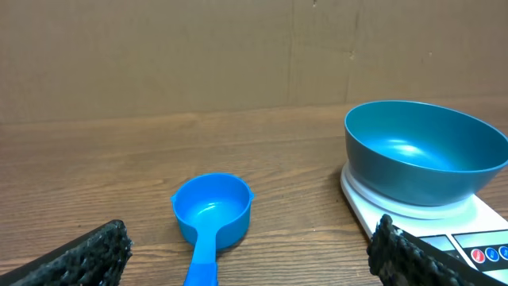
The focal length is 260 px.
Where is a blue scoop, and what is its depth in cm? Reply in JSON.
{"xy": [212, 199], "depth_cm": 33.1}
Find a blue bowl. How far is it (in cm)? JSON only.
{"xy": [427, 154], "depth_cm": 35.5}
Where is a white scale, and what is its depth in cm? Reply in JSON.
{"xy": [463, 227], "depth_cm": 27.8}
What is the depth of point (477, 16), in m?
0.582
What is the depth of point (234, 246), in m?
0.288
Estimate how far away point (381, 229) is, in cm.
9.5
